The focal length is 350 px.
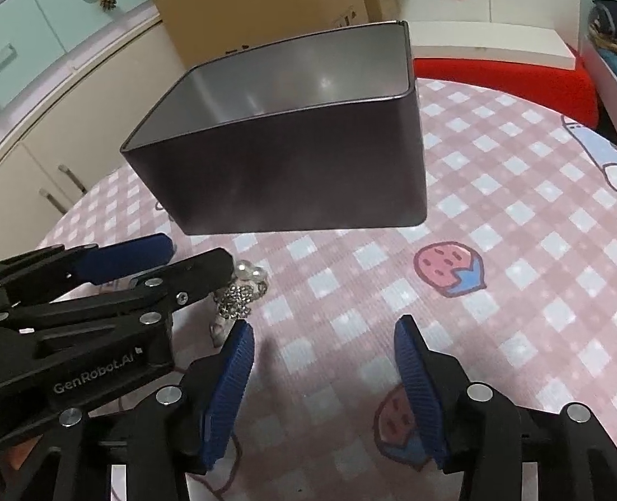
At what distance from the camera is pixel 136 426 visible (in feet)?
0.207

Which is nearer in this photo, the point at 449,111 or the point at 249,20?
the point at 449,111

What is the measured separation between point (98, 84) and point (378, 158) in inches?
32.33

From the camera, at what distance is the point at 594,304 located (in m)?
0.106

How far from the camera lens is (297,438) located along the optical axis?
11.6 centimetres

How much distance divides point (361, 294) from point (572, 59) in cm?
117.6

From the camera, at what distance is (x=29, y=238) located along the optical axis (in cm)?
56.7

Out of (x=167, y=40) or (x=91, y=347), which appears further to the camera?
(x=167, y=40)

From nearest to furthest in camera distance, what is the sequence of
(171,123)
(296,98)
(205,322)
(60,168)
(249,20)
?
(205,322)
(171,123)
(296,98)
(60,168)
(249,20)

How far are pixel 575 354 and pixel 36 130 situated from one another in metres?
0.861

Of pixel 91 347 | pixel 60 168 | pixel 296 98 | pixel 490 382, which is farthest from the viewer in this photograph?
pixel 60 168

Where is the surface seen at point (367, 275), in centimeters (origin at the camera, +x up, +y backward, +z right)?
(-1.1, -15.0, 2.6)

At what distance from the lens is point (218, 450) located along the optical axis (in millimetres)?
71

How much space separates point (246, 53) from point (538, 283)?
20.4cm

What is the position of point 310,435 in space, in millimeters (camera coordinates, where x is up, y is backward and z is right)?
(-69, -116, 0)

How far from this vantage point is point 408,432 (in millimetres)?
106

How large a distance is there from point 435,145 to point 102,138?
79.5 centimetres

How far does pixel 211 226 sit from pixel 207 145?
6.0 cm

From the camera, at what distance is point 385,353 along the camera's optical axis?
4.99 inches

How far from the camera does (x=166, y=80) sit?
2.714 ft

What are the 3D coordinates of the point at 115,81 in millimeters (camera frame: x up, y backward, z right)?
(413, -685, -480)

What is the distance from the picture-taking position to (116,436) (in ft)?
0.211

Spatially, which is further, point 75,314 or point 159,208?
point 159,208
